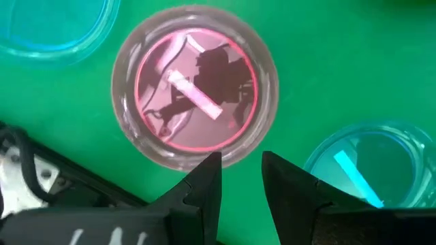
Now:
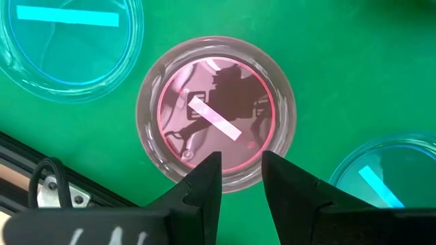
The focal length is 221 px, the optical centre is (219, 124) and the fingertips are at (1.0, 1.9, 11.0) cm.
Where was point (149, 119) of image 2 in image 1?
[125, 90]
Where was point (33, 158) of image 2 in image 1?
out of view
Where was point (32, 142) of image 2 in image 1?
out of view
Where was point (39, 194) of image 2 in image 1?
[0, 167]
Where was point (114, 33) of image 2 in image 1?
out of view
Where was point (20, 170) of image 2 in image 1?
out of view
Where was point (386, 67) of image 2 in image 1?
[371, 53]
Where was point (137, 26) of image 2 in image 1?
out of view
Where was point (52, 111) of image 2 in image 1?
[15, 77]
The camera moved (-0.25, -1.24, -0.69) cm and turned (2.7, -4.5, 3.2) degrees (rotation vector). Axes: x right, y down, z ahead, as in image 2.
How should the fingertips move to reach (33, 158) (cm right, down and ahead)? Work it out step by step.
In image 1: out of view, so can't triangulate
Depth ~ 23.9 cm
Right of the camera ~ -20.5 cm
Down from the camera ~ 3.8 cm
Offset = (right, down, depth) - fingertips = (-20.5, 3.8, 23.9) - (1.0, 1.9, 11.0) = (-21.5, 1.9, 12.9) cm
If I closed now, would that point be between the fingertips? no
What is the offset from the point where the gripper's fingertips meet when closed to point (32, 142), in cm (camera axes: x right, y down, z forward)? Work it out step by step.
In image 1: out of view, so can't triangulate
Depth ~ 24.8 cm
Right of the camera ~ -21.3 cm
Down from the camera ~ 2.1 cm
Offset = (right, down, depth) - fingertips = (-21.3, 2.1, 24.8) - (1.0, 1.9, 11.0) = (-22.3, 0.2, 13.8) cm
If I closed now, would that point be between the fingertips? no
